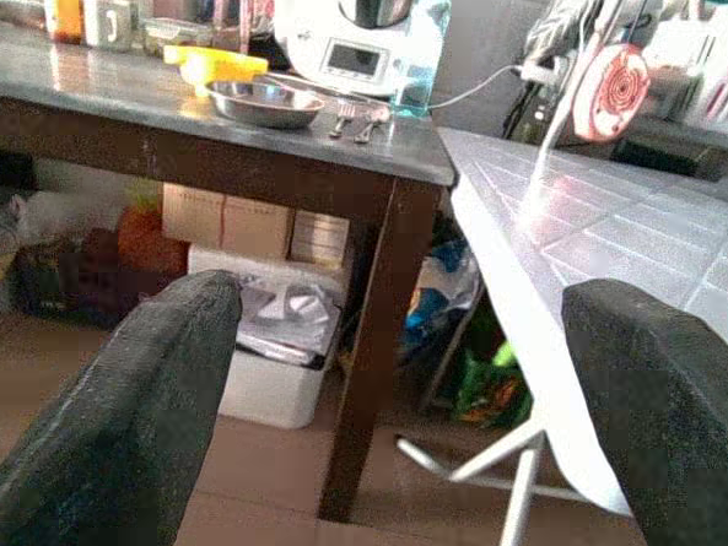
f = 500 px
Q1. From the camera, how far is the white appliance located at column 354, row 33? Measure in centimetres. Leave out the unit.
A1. 94.4

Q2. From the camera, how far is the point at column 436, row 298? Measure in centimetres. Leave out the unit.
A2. 94.3

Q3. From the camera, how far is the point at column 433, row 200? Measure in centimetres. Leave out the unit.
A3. 62.5

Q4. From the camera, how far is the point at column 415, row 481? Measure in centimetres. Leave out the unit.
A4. 105.6

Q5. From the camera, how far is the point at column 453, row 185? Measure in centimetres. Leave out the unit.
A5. 61.3

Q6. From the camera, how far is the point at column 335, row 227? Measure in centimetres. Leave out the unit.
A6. 117.6

